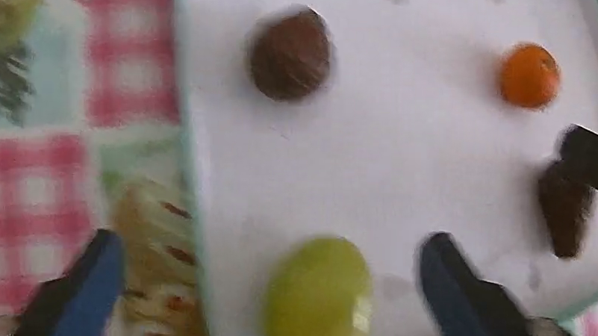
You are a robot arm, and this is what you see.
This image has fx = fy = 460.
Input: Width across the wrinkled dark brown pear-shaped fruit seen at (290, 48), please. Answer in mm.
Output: 33mm
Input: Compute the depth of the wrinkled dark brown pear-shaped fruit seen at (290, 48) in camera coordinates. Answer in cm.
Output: 16.8cm
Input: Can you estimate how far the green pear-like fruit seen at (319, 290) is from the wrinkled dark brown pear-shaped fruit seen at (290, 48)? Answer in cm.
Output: 8.8cm
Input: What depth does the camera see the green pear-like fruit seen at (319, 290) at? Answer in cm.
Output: 14.9cm
